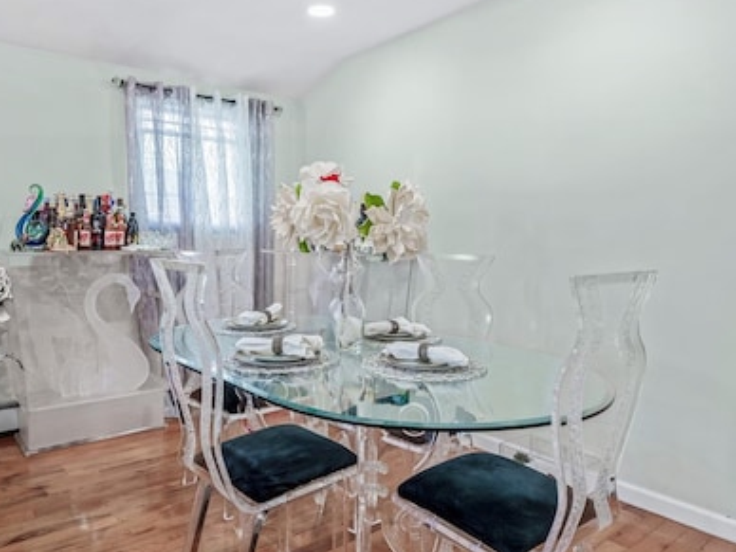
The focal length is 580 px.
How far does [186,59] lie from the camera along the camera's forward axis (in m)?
3.41

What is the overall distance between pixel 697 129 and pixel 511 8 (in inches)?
42.6

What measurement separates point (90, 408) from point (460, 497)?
2360mm

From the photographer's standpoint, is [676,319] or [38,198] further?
[38,198]

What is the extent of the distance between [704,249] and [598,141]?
2.02ft

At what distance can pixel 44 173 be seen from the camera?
319 centimetres

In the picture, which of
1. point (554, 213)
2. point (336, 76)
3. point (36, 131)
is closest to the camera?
point (554, 213)

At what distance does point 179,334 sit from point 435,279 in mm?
1122

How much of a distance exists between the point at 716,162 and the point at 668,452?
114 cm

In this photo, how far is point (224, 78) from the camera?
12.2 feet

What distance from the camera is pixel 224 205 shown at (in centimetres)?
375

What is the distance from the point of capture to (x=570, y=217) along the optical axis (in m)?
2.62

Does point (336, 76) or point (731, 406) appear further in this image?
point (336, 76)

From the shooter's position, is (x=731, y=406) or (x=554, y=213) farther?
(x=554, y=213)

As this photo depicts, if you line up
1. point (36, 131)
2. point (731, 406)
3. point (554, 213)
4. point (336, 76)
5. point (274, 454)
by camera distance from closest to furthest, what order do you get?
1. point (274, 454)
2. point (731, 406)
3. point (554, 213)
4. point (36, 131)
5. point (336, 76)

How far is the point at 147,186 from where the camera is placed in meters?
3.45

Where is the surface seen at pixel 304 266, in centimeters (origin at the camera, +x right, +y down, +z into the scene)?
(-43, -7, 381)

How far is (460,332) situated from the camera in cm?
305

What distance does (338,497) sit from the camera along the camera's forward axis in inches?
93.0

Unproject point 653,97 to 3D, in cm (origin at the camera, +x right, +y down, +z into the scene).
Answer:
(114, -72, 233)

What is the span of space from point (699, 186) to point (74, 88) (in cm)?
324

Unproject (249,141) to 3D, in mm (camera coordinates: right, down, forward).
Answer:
(-812, -924, 3848)

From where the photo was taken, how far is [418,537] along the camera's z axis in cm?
176
